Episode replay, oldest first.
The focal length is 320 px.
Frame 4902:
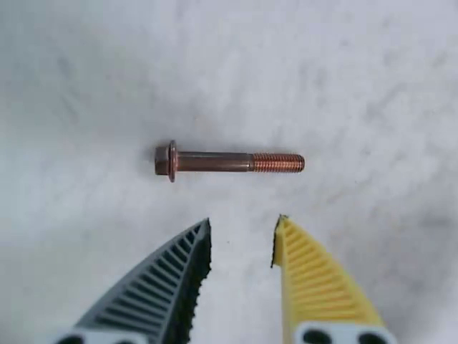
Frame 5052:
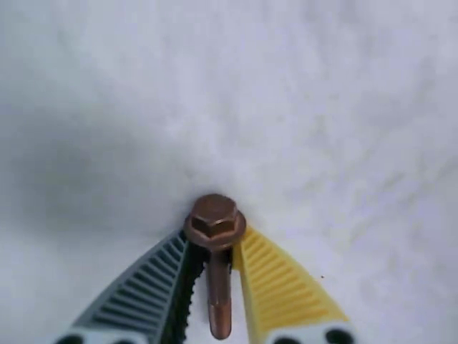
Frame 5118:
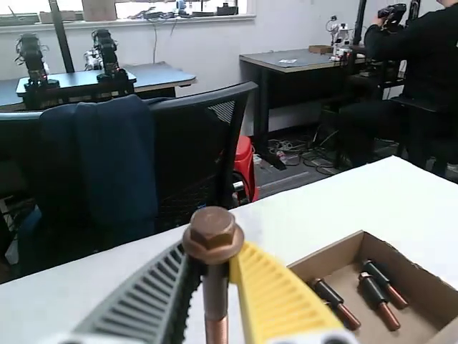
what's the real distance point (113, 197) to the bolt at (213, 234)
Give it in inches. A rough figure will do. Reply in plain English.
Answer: Close to 19 inches.
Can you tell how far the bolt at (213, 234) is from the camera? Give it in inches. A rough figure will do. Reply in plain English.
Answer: 4 inches or so.
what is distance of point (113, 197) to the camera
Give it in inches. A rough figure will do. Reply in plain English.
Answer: 22 inches.
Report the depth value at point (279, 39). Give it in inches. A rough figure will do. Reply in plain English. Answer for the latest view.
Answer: 99 inches.
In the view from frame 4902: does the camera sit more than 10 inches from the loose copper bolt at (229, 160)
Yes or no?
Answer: no
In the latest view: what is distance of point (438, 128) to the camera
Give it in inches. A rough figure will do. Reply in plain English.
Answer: Somewhere near 64 inches.
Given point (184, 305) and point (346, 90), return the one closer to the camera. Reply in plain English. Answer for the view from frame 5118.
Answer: It's point (184, 305).
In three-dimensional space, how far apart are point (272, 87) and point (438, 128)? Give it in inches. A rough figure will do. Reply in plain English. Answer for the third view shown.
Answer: Roughly 47 inches in a straight line.
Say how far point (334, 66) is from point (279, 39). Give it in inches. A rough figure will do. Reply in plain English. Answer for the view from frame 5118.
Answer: Straight line: 19 inches.
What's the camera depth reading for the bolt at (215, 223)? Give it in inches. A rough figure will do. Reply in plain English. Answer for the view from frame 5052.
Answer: 4 inches.
